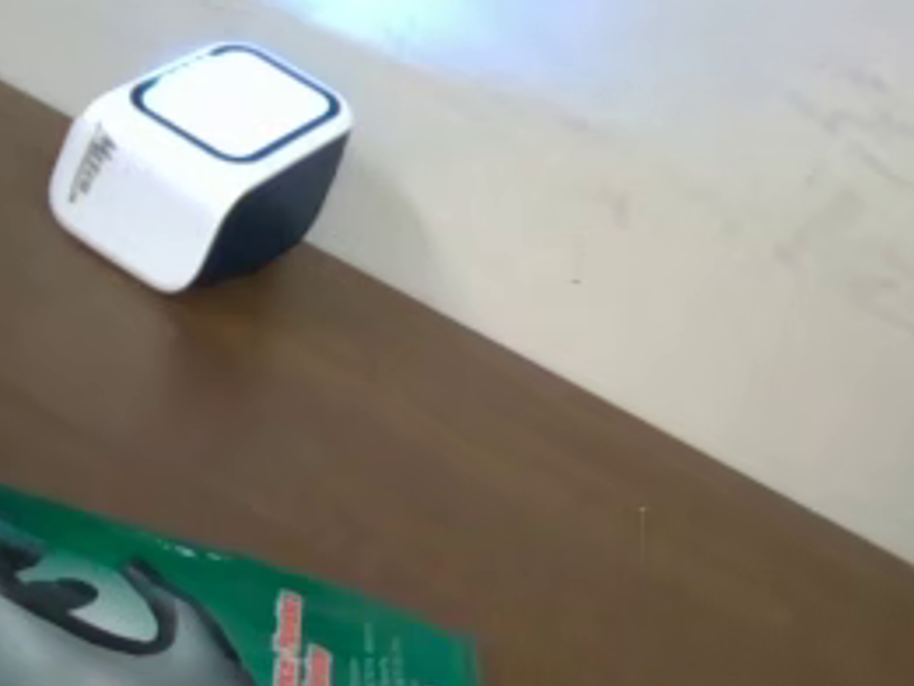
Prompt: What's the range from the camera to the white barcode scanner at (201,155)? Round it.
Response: 51cm

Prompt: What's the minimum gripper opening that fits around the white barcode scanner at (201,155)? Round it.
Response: 12cm

